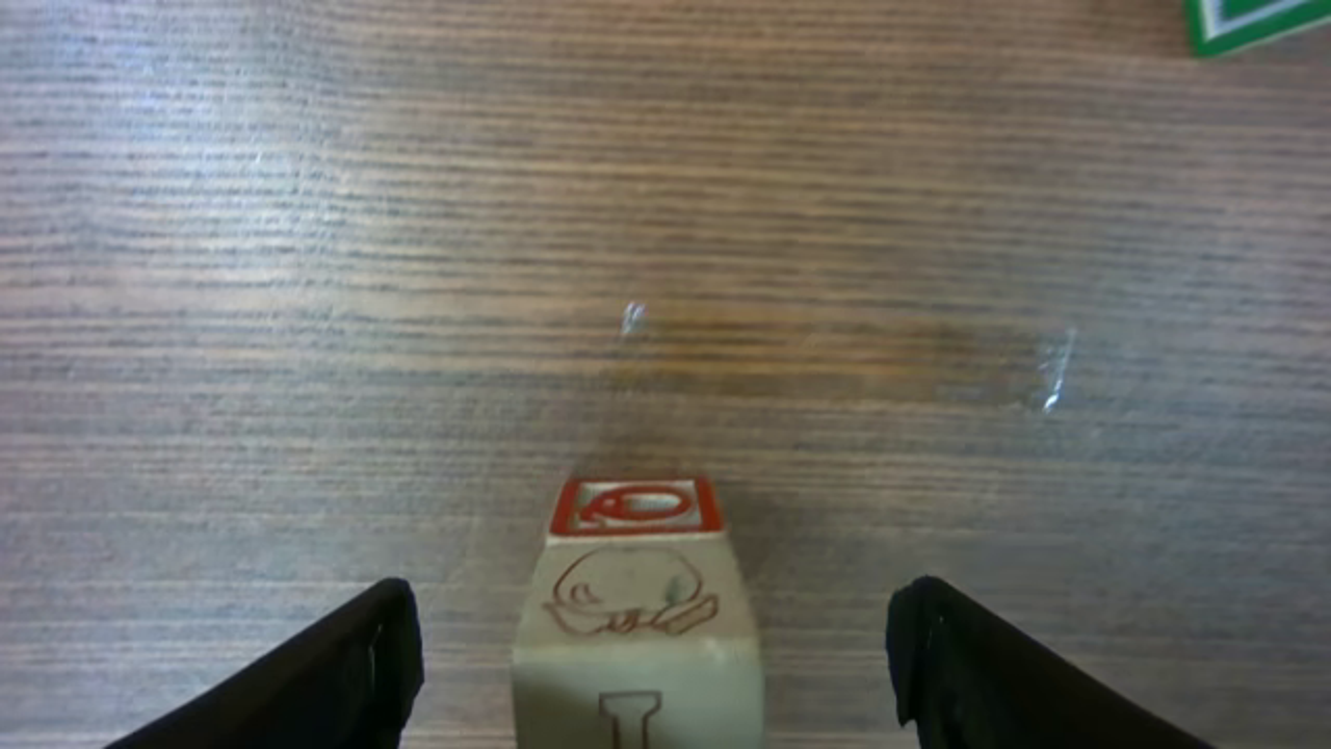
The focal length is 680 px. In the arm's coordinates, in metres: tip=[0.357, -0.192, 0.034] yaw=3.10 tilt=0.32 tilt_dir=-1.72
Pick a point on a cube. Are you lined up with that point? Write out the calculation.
Cube: at (635, 648)
Going straight down, the gripper lands at: (662, 614)
Offset right in the image ≈ -0.004 m
Offset up in the image ≈ 0.004 m
Image right, in the arm's axes = (cos(yaw), sin(yaw)) = (cos(3.10), sin(3.10)) = (-0.999, 0.042)
Image up, in the arm's axes = (-sin(yaw), cos(yaw)) = (-0.042, -0.999)
Move = offset right × image right + offset up × image up = -0.004 × (-0.999, 0.042) + 0.004 × (-0.042, -0.999) = (0.004, -0.004) m
Goal = tip + move = (0.357, -0.192) + (0.004, -0.004) = (0.361, -0.196) m
Length of the move = √(0.004² + (-0.004)²) = 0.006 m
Lined up (within 0.02 m)? 0.006 < 0.02, so yes
